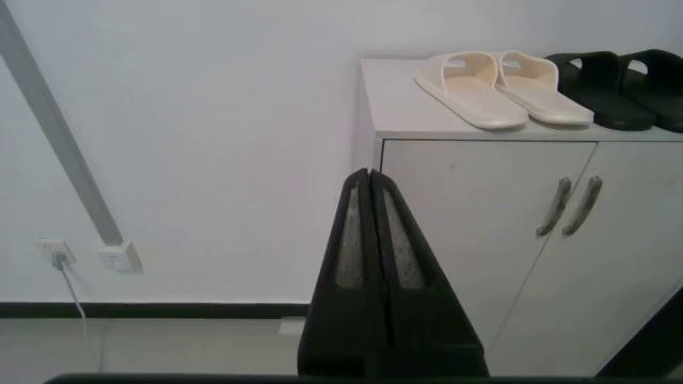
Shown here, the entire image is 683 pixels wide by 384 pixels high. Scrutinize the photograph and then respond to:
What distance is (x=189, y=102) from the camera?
678mm

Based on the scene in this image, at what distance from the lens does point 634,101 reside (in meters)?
0.450

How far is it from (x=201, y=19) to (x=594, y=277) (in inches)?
31.77

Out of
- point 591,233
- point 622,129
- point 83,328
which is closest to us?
point 622,129

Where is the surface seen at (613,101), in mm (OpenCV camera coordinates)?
(364, -126, 448)

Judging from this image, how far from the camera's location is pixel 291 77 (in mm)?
659

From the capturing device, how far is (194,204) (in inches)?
32.38

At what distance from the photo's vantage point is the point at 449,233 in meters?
0.496

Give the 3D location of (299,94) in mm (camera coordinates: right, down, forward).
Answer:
(-76, -201, 678)

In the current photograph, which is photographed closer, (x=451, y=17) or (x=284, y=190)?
(x=451, y=17)

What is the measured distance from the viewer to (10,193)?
30.95 inches

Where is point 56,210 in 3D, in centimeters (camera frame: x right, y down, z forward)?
(-67.6, 3.4, 81.9)

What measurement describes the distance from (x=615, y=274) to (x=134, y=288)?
1.147 meters

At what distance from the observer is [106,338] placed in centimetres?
101.5

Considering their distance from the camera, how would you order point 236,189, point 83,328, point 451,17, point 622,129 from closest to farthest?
point 622,129
point 451,17
point 236,189
point 83,328

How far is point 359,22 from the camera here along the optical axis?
609 millimetres

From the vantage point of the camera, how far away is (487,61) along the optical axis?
0.481m

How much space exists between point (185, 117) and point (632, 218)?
791 mm

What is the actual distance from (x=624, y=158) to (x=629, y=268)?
0.793 ft

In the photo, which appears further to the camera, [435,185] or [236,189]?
[236,189]

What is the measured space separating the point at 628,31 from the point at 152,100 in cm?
92.3

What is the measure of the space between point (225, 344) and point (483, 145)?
938 mm

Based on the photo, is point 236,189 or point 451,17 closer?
point 451,17
